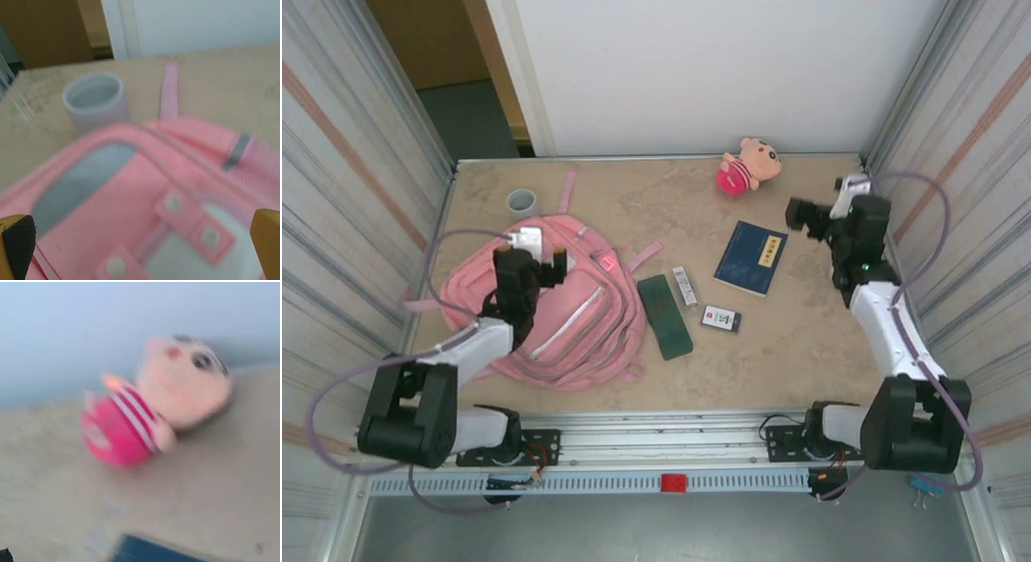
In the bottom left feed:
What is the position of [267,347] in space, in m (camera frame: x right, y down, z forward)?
(0.187, -0.109, 0.533)

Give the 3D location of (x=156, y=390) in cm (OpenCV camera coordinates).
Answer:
(1.8, -3.3, 40.0)

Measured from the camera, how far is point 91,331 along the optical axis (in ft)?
1.806

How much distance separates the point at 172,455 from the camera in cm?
42.7

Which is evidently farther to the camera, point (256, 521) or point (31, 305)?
point (31, 305)

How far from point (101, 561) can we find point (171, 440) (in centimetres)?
13.6

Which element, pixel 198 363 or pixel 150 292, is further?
pixel 150 292

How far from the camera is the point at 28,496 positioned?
1.483 ft

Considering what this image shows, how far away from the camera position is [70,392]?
2.093 ft

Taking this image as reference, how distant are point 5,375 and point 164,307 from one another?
11.23 inches

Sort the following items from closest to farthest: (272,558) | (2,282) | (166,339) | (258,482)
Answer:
(272,558) < (258,482) < (166,339) < (2,282)

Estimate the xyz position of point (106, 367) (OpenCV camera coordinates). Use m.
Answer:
(-0.049, -0.083, 0.594)

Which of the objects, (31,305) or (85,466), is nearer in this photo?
(85,466)

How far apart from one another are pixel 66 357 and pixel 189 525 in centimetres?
34.0

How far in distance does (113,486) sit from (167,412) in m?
0.105

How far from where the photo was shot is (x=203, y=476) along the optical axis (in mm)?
393

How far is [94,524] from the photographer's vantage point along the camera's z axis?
0.396m

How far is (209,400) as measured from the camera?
38.7cm

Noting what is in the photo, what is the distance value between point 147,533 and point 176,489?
0.184ft

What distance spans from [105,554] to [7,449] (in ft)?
0.751

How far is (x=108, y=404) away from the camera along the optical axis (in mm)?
406

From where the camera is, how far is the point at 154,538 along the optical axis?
36.2 cm

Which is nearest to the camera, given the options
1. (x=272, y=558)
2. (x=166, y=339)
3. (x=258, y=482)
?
(x=272, y=558)
